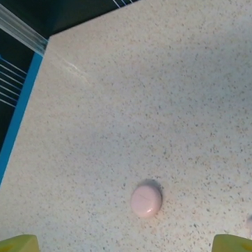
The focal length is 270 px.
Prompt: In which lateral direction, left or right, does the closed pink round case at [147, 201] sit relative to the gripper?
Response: right

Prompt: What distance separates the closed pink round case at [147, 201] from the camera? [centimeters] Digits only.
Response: 38.7

